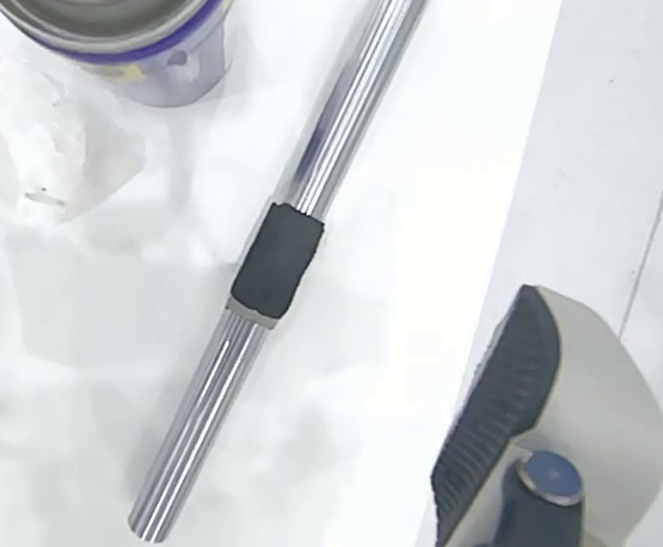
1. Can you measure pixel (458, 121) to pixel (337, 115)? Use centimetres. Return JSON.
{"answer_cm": 4.3}
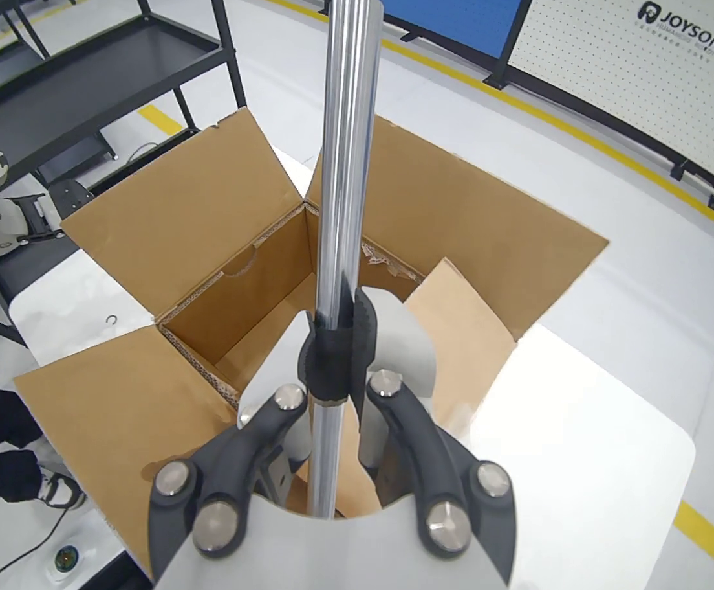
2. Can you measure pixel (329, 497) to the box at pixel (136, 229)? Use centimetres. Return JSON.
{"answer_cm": 29.9}
